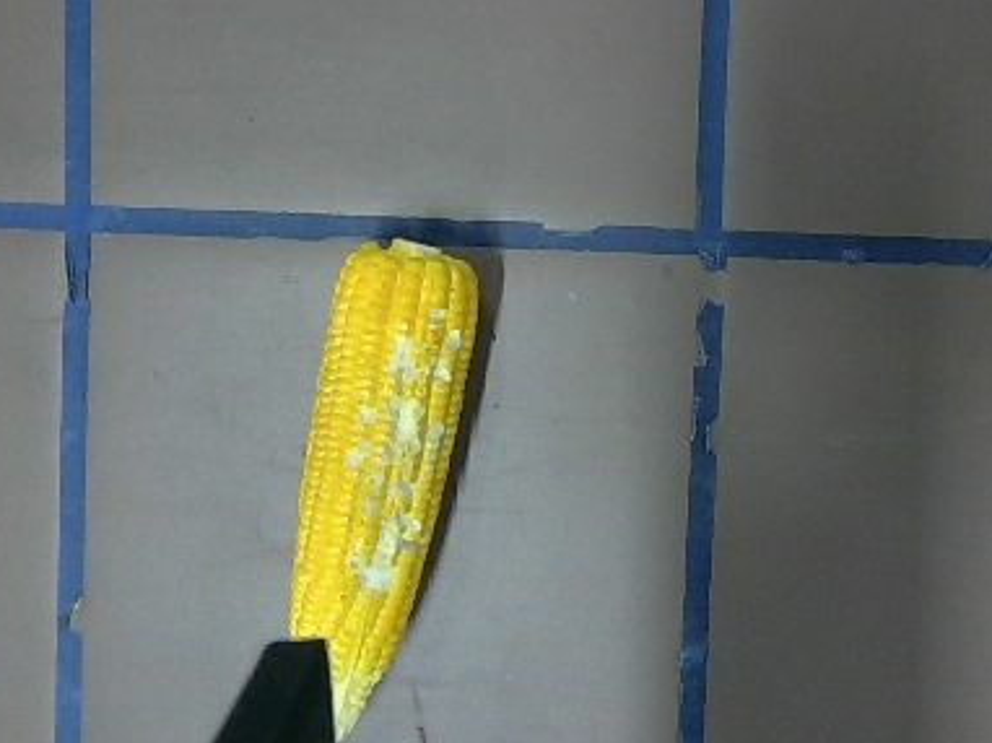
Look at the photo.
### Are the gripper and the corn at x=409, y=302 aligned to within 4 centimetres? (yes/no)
No.

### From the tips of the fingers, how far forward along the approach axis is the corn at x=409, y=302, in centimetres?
Approximately 24.9 centimetres.

